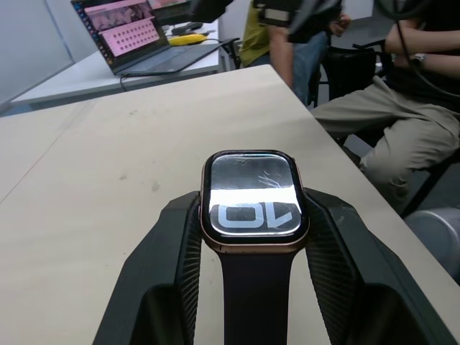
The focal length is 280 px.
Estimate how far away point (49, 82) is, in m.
1.049
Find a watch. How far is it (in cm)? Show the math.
Position in the image: (254, 219)
Edge pixels: (210, 247), (303, 247)
Span in the image = 303 - 210 = 93 px
True span ~ 2.8 cm
Depth = focal length * true span / span in the image = 280 * 2.8 / 93 = 8.4 cm
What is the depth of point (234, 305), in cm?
9.2
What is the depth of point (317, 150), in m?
0.312
